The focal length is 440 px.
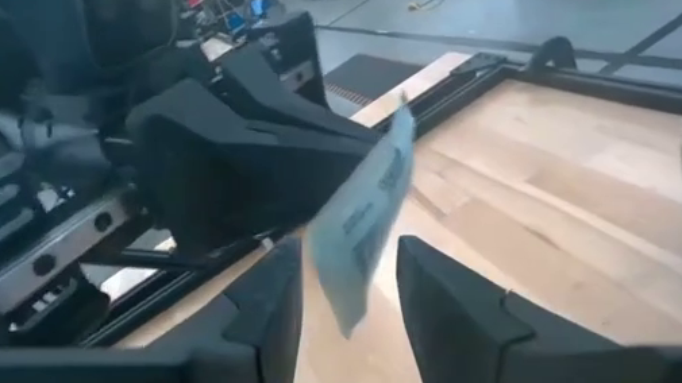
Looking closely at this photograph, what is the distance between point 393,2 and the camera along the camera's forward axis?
4.193 metres

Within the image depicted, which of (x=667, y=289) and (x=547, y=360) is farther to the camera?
(x=667, y=289)

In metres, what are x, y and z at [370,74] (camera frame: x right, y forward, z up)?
(0.204, 3.086, 0.820)

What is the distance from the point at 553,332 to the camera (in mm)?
65

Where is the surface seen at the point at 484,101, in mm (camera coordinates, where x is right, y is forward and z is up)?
(204, 638, 129)

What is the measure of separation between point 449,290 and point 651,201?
15.47 inches

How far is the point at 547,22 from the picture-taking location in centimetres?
284.8

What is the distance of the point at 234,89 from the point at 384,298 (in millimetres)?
320

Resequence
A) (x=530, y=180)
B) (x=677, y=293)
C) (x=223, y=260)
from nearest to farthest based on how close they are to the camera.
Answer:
(x=677, y=293)
(x=530, y=180)
(x=223, y=260)

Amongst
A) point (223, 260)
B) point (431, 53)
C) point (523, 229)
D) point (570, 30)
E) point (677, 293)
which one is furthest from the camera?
point (431, 53)

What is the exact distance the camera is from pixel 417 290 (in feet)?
0.324

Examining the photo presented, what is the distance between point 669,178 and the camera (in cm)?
39.8

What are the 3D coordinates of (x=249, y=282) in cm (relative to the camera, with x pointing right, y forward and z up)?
(-1.7, 7.8, -1.6)

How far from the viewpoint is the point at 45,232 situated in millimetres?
125

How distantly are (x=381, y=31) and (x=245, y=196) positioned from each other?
402.7cm

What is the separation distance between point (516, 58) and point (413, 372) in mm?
489

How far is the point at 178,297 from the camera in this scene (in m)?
0.592

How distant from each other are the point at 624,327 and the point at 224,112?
31.7 cm

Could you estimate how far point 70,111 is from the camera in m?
0.151

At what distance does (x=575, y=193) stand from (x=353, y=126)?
36.1 centimetres

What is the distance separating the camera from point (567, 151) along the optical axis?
0.482 metres

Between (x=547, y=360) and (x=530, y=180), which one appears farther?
(x=530, y=180)

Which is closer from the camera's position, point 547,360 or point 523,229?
point 547,360
